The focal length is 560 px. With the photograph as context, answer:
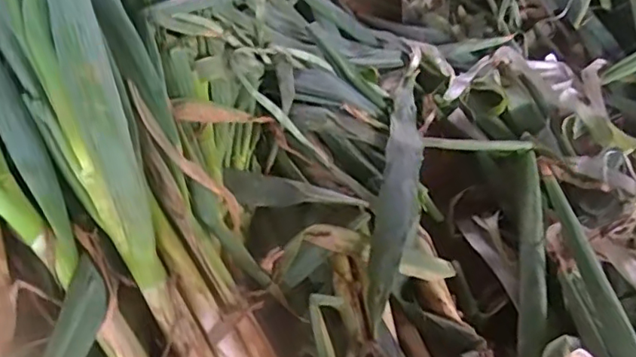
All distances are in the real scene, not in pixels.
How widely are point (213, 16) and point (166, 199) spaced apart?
0.28m

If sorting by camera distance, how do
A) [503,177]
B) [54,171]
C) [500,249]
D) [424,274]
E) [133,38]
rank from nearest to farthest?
[54,171]
[133,38]
[424,274]
[500,249]
[503,177]

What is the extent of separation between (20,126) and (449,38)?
2.340 feet

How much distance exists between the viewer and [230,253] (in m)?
0.59

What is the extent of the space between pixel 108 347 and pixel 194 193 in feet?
0.56

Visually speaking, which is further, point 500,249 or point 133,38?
point 500,249

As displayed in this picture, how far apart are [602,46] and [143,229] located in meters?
0.88

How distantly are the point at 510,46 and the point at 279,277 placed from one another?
65.3cm

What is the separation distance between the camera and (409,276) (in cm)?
65.0

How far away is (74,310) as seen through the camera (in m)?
0.46

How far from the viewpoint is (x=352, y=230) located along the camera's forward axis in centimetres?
63.6

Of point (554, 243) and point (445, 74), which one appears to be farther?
point (445, 74)

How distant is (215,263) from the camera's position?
1.822 feet

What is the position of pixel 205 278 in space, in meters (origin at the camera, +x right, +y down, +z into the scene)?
(-0.110, 0.097, 0.546)

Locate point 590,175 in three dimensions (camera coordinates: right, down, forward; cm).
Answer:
(39.8, -0.4, 81.9)

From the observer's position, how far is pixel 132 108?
22.23 inches

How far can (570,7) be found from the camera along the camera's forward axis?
1036 mm

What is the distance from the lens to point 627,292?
27.84 inches

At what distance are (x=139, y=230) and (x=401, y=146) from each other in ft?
1.15

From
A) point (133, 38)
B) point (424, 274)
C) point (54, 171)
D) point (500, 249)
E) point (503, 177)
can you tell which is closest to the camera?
point (54, 171)

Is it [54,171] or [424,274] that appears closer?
[54,171]

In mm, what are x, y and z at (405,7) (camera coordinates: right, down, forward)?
(168, -331, 1083)

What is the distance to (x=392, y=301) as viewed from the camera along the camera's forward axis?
0.62 metres
